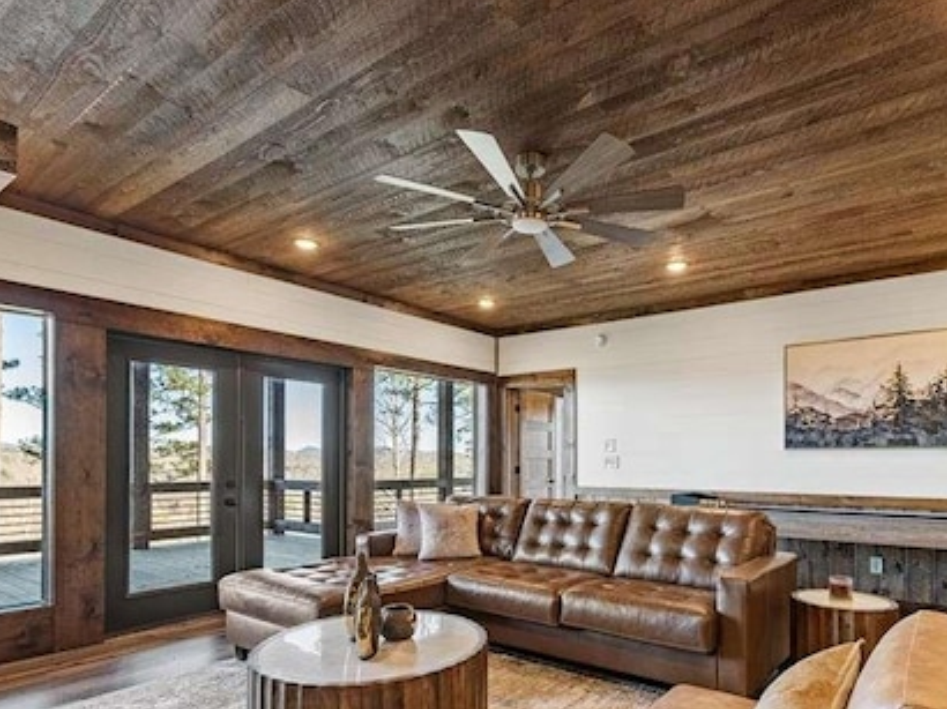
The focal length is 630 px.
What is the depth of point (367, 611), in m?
2.465
